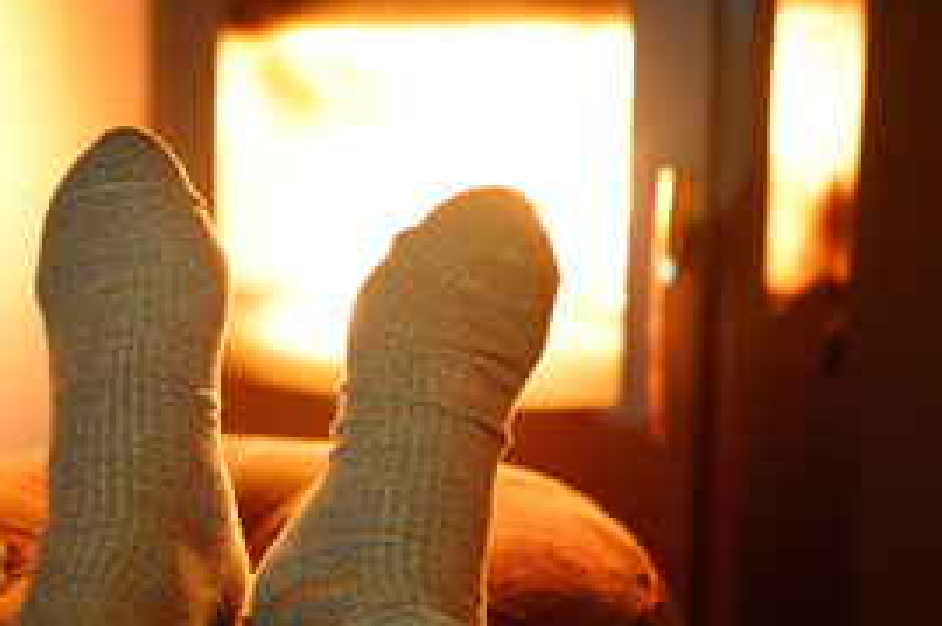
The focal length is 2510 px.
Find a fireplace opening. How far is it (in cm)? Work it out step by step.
Location: (421, 141)
Opposite edges: (215, 166), (632, 134)
Size in the image = sqrt((632 - 215)**2 + (166 - 134)**2) = 418 px
Actual size ~ 28.5 cm
Depth = focal length * actual size / size in the image = 2510 * 28.5 / 418 = 171.1 cm
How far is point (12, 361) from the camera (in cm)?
194.9
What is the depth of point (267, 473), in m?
1.382
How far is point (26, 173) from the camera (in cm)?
192.4
